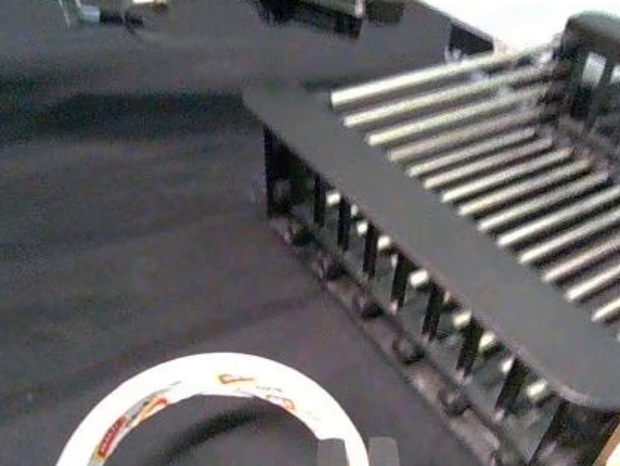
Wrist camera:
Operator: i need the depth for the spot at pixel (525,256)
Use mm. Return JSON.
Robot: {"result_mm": 313}
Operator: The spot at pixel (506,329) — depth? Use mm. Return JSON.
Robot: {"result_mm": 169}
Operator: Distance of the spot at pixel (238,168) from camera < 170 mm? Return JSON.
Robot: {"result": false}
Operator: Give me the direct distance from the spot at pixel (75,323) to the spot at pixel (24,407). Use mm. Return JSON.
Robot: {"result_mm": 50}
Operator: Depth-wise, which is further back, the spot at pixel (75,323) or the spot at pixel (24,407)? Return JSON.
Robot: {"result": "spot at pixel (75,323)"}
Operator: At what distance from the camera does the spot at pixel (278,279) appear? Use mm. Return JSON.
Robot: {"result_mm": 314}
